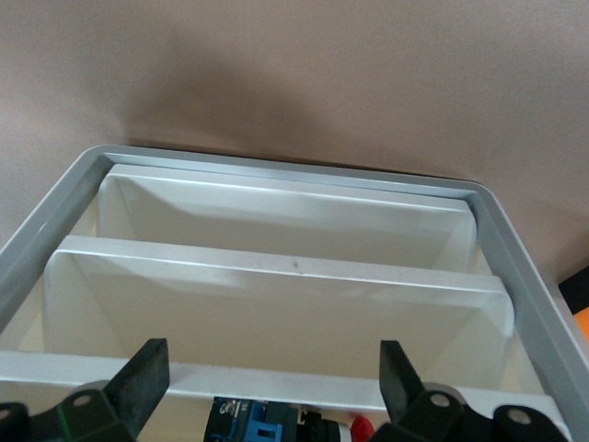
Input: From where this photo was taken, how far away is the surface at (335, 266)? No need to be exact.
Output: 8 in
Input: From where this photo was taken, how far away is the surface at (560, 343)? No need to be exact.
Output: 7 in
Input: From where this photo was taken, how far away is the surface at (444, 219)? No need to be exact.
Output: 10 in
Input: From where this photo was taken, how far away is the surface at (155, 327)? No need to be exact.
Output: 9 in
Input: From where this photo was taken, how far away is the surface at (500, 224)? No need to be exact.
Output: 9 in
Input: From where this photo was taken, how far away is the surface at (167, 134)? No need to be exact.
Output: 10 in
